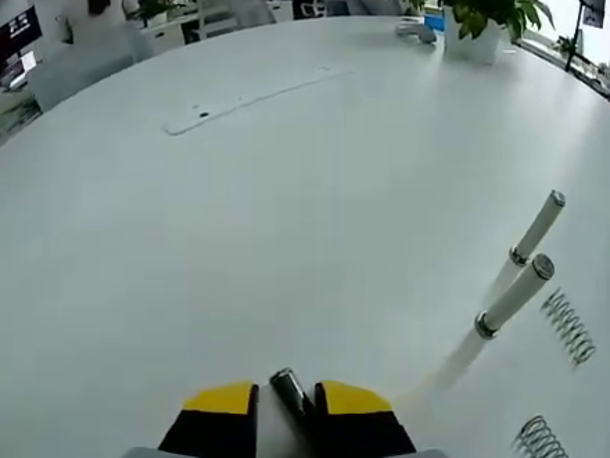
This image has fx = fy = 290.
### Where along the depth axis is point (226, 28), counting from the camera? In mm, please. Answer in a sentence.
It's 2130mm away.

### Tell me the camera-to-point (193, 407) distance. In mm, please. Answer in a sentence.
I'd estimate 78mm.

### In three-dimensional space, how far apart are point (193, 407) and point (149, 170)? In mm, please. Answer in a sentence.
I get 234mm.

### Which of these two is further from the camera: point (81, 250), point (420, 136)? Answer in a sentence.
Point (420, 136), it's more distant.

